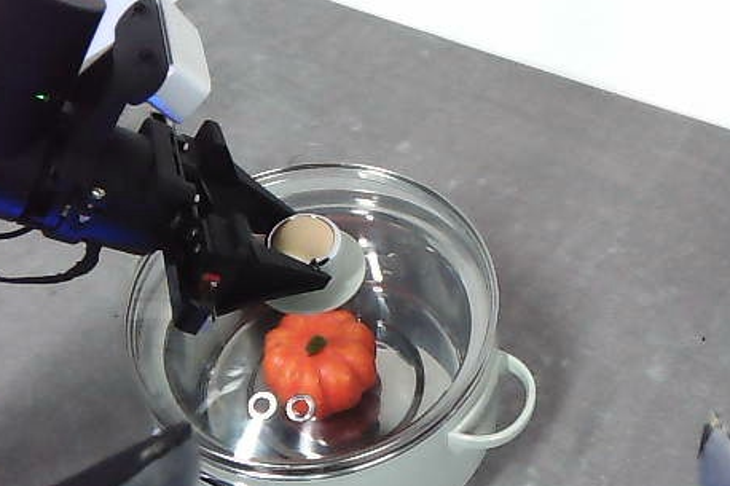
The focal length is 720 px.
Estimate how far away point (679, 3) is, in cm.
72.9
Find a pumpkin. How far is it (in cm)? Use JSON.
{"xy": [319, 360], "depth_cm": 48.4}
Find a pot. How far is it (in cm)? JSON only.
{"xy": [391, 480], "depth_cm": 42.8}
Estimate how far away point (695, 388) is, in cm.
59.4
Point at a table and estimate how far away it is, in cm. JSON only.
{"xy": [679, 324], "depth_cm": 63.3}
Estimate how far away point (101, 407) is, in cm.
58.3
